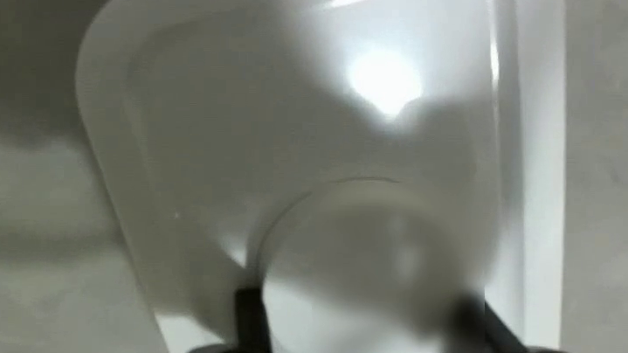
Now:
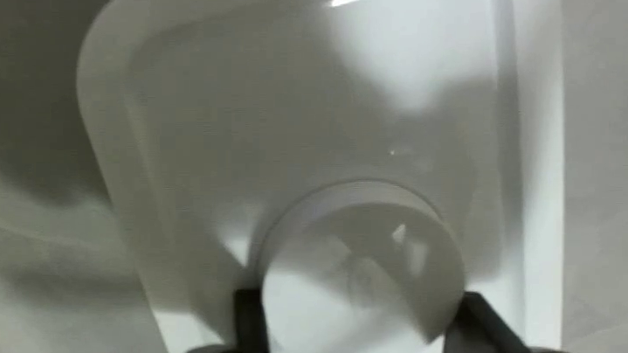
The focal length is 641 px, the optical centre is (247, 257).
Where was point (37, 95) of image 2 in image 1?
[0, 228]
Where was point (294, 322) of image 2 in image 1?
moved
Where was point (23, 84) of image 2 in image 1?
out of view
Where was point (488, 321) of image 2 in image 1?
on the gripper
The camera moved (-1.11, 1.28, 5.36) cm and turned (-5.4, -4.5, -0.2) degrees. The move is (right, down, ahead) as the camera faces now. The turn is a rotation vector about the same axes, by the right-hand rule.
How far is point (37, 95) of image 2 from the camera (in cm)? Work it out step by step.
Match in image 1: (0, 228)
Lens distortion: small
Corrected for the turn = (0, 228) rotated by (5.4, 4.5, 0.2) degrees = (55, 168)
Disparity in y = 168 − 95 = 73 px
Pixels from centre = 168 − 257 = -89 px
Depth = (focal length × move down − pixels from centre × move ahead) ÷ disparity = (641 × 1.28 − (-89) × 5.36) ÷ 73 = (820.48 − (-477.04)) ÷ 73 = 1297.52 ÷ 73 = 17.8 cm
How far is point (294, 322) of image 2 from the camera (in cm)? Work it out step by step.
Match in image 1: it moved, so can't triangulate
Depth ≈ 15.6 cm
